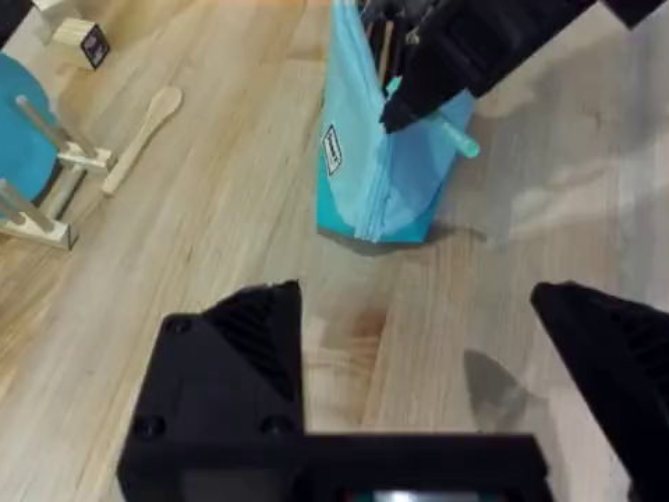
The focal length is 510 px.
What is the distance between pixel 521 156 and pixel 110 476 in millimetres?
355

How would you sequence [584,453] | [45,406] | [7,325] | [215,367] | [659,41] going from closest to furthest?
[215,367] < [584,453] < [45,406] < [7,325] < [659,41]

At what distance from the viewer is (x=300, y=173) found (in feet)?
1.277

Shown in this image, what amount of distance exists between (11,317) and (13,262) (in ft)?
0.143

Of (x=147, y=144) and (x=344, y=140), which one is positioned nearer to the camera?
(x=344, y=140)

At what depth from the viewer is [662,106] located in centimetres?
40.5

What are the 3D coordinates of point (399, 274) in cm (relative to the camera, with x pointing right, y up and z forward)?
(4.4, -1.6, 34.9)

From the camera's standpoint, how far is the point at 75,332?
0.338m

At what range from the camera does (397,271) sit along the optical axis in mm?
350

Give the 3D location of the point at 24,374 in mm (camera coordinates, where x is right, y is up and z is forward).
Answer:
(-207, -82, 326)

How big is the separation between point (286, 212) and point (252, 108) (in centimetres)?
10.6

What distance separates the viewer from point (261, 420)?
11.9cm

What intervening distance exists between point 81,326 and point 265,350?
246mm

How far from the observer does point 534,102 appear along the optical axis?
1.348 ft

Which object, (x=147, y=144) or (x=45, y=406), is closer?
(x=45, y=406)

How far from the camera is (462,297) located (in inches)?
13.41

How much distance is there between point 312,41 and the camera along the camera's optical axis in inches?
17.73

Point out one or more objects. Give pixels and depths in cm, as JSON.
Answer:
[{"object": "wooden spoon", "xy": [148, 133], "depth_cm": 40.9}, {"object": "bag", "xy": [371, 154], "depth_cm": 29.6}]
